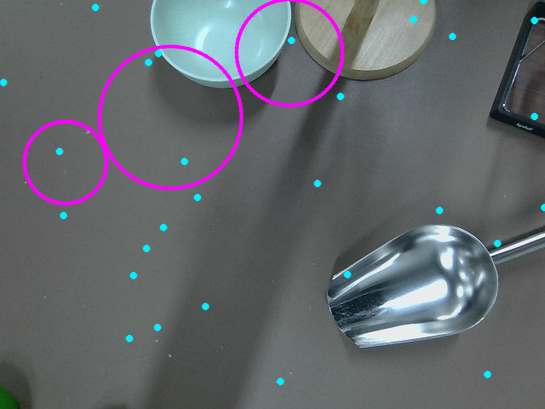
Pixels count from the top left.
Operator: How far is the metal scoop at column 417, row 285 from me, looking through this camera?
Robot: Approximately 37 cm.
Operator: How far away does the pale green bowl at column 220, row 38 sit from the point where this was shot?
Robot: Approximately 42 cm.
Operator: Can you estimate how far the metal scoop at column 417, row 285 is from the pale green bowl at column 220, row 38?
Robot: Approximately 32 cm.
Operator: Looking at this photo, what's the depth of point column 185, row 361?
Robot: Approximately 38 cm.
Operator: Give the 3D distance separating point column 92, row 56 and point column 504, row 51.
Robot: Approximately 45 cm.
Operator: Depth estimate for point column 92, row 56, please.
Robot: Approximately 43 cm.
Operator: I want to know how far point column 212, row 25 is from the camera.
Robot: Approximately 42 cm.
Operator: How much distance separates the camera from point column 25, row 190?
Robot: Approximately 41 cm.
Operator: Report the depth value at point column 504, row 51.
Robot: Approximately 42 cm.
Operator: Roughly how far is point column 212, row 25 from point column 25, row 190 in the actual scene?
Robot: Approximately 26 cm.
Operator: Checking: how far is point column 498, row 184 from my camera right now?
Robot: Approximately 40 cm.
